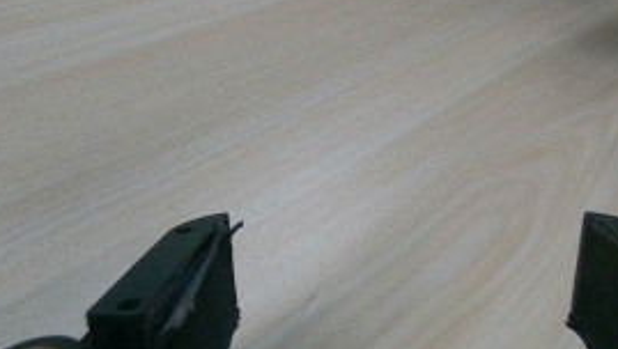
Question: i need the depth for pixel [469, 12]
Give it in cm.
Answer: 25.7

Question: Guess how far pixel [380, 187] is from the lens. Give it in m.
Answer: 0.176

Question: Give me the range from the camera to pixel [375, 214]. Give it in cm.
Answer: 16.8

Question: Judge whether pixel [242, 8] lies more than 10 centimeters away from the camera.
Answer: Yes

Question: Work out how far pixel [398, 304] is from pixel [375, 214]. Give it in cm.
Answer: 3.2

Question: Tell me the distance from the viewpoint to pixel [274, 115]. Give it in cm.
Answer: 18.4

